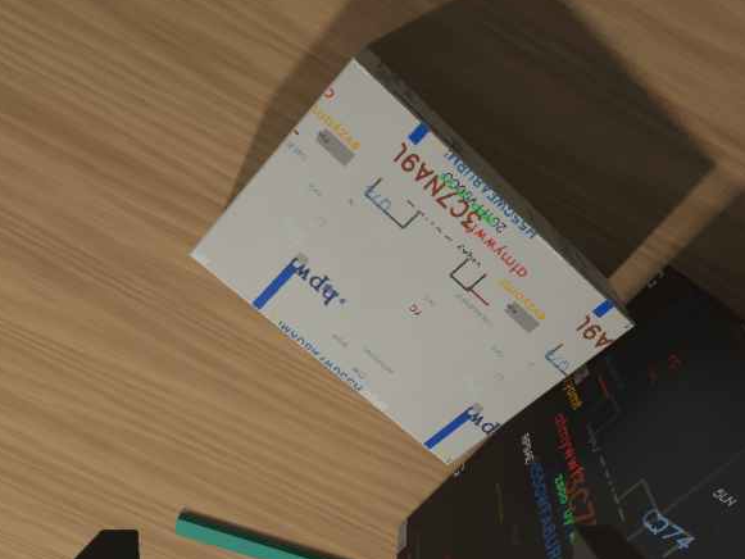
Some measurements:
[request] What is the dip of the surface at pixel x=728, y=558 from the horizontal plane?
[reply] 0°
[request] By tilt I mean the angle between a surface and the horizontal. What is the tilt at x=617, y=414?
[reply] 90°
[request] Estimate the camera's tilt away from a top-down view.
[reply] 24°
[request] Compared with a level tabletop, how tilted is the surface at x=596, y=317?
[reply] 0°
